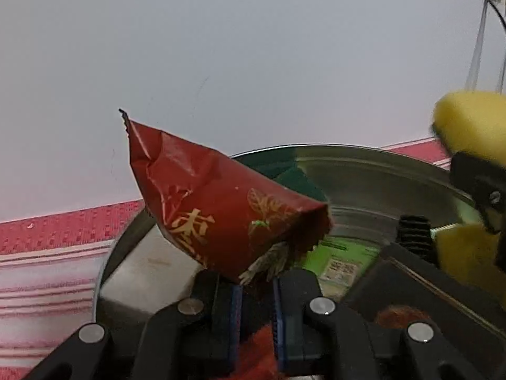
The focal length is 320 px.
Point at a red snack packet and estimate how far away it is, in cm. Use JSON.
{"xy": [219, 206], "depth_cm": 7.9}
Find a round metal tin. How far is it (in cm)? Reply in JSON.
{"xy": [378, 171], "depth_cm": 25.3}
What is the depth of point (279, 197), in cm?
8.0
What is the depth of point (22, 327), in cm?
16.5
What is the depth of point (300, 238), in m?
0.080
